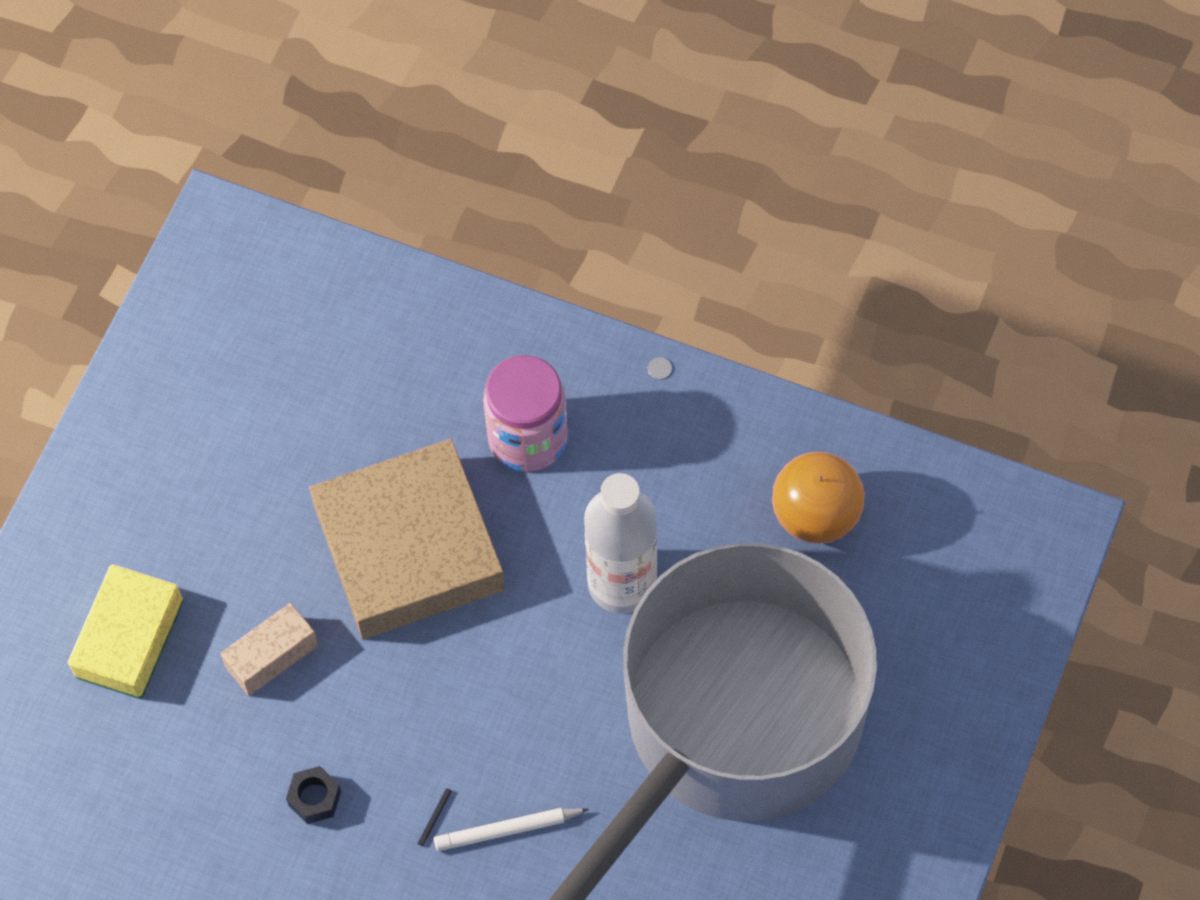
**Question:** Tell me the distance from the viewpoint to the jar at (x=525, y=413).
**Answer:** Approximately 2.52 m.

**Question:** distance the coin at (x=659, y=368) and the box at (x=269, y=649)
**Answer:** Approximately 0.42 m.

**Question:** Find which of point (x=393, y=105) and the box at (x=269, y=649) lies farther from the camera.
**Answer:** Point (x=393, y=105).

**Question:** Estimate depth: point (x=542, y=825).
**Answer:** Approximately 2.46 m.

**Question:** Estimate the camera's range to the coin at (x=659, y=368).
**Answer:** Approximately 2.64 m.

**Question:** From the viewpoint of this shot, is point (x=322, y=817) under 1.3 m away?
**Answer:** No.

